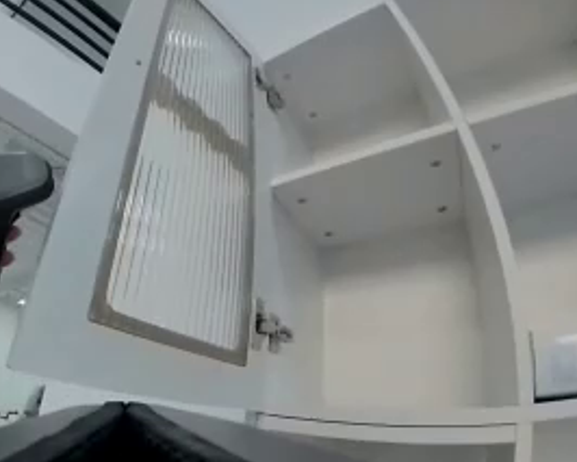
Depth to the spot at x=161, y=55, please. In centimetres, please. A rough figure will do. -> 35
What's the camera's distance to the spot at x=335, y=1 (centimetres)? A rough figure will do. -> 105
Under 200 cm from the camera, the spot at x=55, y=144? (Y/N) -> Y
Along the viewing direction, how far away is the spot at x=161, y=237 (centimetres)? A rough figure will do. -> 28
